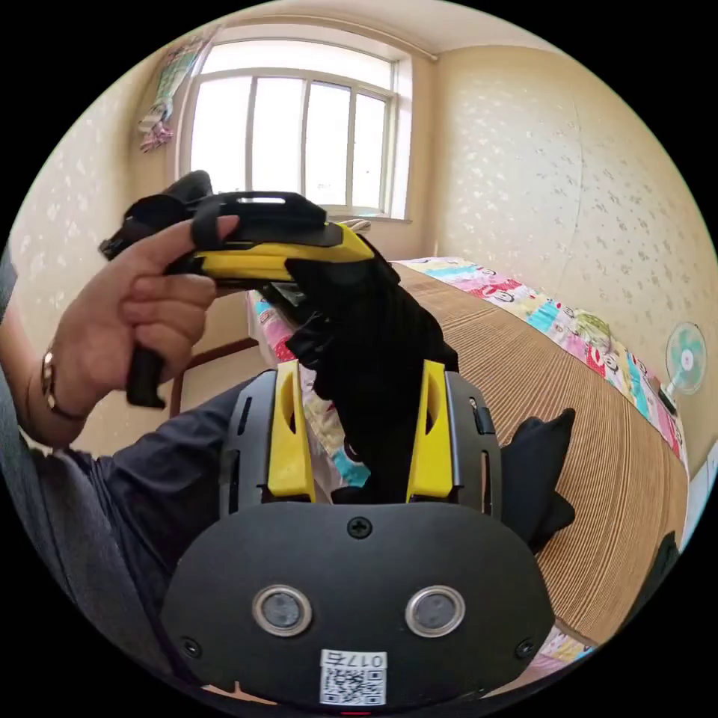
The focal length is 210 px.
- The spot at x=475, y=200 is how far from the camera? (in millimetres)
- 1167 mm
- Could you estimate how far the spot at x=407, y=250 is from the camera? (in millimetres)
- 1722 mm
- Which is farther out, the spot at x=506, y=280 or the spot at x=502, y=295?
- the spot at x=506, y=280
